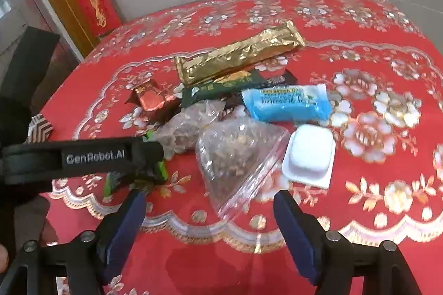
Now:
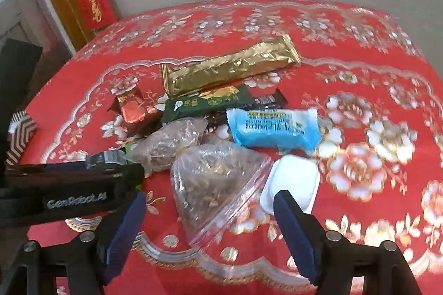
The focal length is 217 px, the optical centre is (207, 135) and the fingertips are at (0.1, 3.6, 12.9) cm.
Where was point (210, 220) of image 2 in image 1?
[236, 191]
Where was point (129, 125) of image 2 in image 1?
[149, 113]
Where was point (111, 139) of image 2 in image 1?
[131, 129]
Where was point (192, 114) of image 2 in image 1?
[210, 97]
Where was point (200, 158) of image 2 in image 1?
[224, 131]
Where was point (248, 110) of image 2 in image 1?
[262, 89]
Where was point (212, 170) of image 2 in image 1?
[236, 141]
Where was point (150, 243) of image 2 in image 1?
[178, 221]
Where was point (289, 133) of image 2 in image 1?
[302, 104]
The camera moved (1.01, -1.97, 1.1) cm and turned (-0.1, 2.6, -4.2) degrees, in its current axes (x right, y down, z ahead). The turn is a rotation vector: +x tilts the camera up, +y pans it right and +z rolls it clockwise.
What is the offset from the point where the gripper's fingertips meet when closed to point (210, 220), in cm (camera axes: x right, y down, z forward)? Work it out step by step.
In image 1: (236, 191)
Lens distortion: too large to triangulate
Depth by eye ≈ 15.2 cm
Right of the camera ≈ 0.2 cm
Down from the camera ≈ 6.3 cm
Offset = (right, down, depth) - fingertips = (0.2, 6.3, 15.2) - (0.1, 3.6, 12.9) = (0.1, 2.7, 2.3) cm
Would the fingertips close on that exact spot? no
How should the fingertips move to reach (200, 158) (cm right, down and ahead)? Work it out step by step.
In image 1: (224, 131)
Lens distortion: small
Corrected for the turn = (224, 131) rotated by (0.1, -2.6, 4.2) degrees = (214, 132)
Parallax in y = 132 - 158 = -26 px
Pixels from centre = 132 - 135 = -3 px
Depth = (focal length × move down - pixels from centre × move ahead) / parallax = (217 × (-1.97) - (-3) × 1.1) / (-26) = (-427.49 - (-3.3)) / (-26) = -424.19 / (-26) = 16.3 cm
Right of the camera = (x - centre x) × depth / focal length = (200 - 207) × 16.3 / 217 = -0.5 cm
Down from the camera = (y - centre y) × depth / focal length = (158 - 135) × 16.3 / 217 = 1.7 cm
Offset = (right, down, depth) - fingertips = (-0.5, 1.7, 16.3) - (0.1, 3.6, 12.9) = (-0.6, -1.9, 3.4) cm
Would the fingertips close on that exact spot? no
